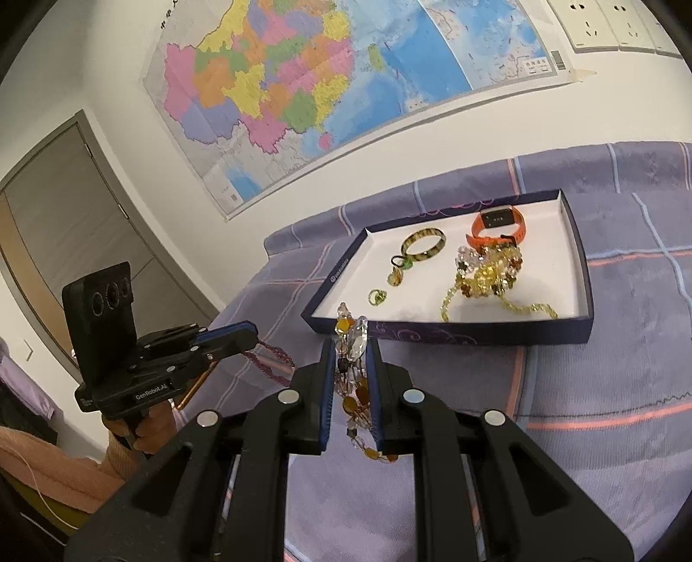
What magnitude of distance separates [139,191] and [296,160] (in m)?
1.22

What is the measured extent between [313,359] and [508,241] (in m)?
0.25

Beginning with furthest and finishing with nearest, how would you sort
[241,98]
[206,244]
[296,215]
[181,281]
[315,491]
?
1. [181,281]
2. [206,244]
3. [296,215]
4. [241,98]
5. [315,491]

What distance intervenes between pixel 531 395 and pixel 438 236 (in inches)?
9.66

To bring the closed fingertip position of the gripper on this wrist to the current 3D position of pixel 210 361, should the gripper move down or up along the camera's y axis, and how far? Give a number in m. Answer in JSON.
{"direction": "down", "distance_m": 0.025}

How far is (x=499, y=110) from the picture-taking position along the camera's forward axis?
0.28 m

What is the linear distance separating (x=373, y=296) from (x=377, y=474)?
0.679 ft

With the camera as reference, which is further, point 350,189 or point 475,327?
point 350,189

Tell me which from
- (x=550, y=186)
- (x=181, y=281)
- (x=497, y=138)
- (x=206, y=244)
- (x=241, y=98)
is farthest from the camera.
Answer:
(x=181, y=281)

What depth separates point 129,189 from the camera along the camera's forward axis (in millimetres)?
1061

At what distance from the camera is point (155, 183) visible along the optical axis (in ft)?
3.03

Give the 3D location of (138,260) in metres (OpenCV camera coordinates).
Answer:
(-1.165, -0.103, 1.131)

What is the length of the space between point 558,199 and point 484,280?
0.492 feet

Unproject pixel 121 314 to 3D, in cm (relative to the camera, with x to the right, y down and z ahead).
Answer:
(-20.2, 3.2, 17.0)

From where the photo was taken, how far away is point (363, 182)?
0.48 meters

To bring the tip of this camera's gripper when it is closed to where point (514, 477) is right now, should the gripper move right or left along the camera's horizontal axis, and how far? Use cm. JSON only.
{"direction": "right", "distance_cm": 3.9}

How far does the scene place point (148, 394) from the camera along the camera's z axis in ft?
0.41

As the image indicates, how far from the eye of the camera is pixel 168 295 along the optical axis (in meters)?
1.26

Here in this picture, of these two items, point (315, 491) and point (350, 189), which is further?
point (350, 189)

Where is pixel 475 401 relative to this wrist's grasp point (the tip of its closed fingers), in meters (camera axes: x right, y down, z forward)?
(0.090, 0.051, 0.031)

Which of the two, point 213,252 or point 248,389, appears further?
point 213,252

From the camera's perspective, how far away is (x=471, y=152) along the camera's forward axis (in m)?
0.34

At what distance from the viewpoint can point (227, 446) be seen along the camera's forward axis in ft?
0.20

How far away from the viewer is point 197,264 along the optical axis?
1304mm

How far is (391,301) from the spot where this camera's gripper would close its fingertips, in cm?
17.5

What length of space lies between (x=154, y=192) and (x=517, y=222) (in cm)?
139.5

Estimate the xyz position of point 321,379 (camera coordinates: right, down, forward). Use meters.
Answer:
(-0.010, 0.036, 0.089)
